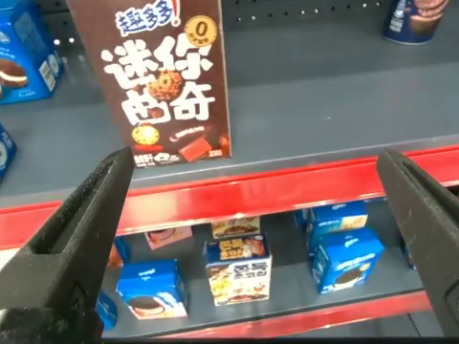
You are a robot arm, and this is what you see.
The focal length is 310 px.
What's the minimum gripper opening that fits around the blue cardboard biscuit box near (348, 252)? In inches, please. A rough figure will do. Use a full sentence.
The blue cardboard biscuit box near (348, 252) has a width of 5 inches.
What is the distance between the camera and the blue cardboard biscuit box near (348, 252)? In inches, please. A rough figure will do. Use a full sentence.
Seen from the camera, the blue cardboard biscuit box near (348, 252) lies at a depth of 20 inches.
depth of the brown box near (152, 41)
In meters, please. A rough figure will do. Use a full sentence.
The brown box near (152, 41) appears at a camera distance of 0.21 meters.
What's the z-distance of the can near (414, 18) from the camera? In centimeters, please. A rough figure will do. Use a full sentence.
The camera sees the can near (414, 18) at a depth of 39 centimeters.
